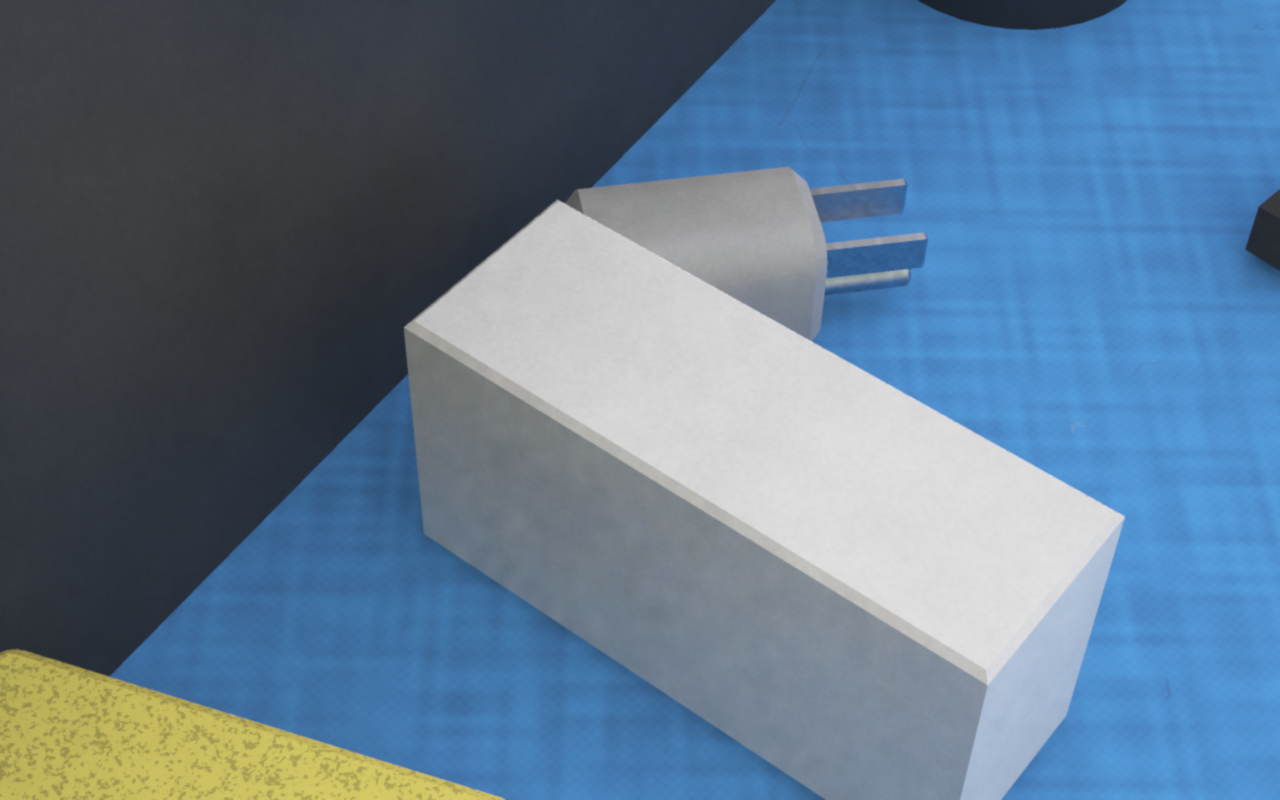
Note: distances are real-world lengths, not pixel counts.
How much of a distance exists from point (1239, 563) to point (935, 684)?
0.277 feet

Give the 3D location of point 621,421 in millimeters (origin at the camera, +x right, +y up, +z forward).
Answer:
(-2, -3, 275)

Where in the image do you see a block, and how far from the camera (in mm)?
(752, 519), 264 mm

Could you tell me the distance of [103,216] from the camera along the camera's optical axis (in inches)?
10.13

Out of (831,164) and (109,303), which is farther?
(831,164)

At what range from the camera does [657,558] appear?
0.921 feet

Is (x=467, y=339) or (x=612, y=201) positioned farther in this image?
(x=612, y=201)

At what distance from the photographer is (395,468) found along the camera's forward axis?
1.084 feet

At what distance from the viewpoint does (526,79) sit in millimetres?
336

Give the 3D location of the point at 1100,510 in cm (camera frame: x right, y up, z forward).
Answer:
(5.8, -1.4, 26.6)

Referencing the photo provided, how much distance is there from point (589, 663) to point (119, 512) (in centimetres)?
7.0

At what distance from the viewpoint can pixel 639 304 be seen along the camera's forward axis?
11.38 inches

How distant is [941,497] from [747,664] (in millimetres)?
36

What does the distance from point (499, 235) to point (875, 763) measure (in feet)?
0.386

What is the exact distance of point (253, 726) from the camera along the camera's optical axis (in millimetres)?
264

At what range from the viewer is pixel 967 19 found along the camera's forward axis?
406 millimetres

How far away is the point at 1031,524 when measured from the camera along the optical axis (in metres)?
0.265

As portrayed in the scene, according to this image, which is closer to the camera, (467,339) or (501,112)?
(467,339)
